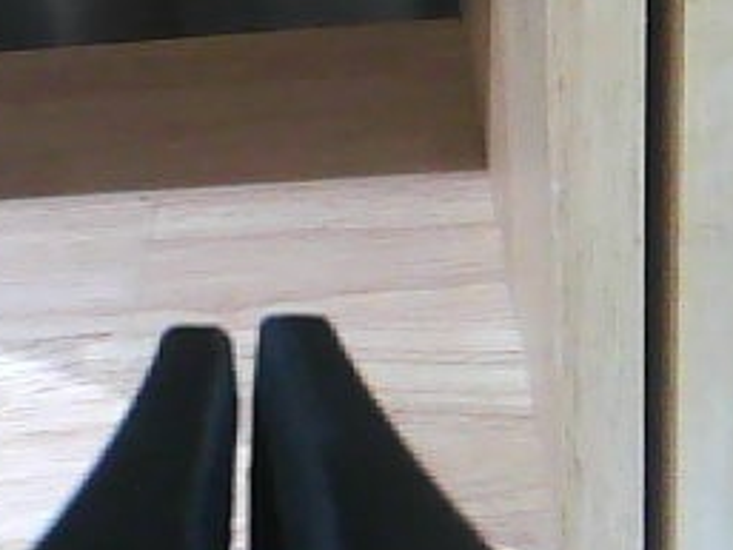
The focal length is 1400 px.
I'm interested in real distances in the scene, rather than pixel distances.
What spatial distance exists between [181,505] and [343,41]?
1.653 ft

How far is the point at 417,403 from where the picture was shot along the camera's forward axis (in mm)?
382

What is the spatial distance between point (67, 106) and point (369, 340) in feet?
0.662

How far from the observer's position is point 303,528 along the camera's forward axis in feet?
0.285

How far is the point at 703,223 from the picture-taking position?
287 mm

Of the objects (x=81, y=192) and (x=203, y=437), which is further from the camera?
(x=81, y=192)

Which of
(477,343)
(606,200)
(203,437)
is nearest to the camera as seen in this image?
(203,437)

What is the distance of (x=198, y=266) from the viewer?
444 mm

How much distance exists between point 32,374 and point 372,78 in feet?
0.660

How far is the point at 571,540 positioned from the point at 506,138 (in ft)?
0.369

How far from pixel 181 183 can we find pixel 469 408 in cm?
15.6

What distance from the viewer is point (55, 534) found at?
86 mm

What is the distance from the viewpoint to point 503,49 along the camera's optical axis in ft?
1.220

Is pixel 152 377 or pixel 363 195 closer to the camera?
pixel 152 377

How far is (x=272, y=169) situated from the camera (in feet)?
1.614

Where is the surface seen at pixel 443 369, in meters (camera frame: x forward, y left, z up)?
(0.394, -0.020, -0.025)

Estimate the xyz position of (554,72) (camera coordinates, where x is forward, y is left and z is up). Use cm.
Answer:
(26.5, -3.5, 3.8)

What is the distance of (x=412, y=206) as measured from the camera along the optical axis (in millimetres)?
464

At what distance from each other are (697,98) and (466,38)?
300 mm

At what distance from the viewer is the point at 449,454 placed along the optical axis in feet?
1.197

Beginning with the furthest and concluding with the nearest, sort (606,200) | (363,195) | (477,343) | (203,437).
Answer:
(363,195) → (477,343) → (606,200) → (203,437)

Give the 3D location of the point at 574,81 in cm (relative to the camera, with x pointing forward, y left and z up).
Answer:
(26.5, -3.9, 3.6)

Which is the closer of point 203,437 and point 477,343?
point 203,437
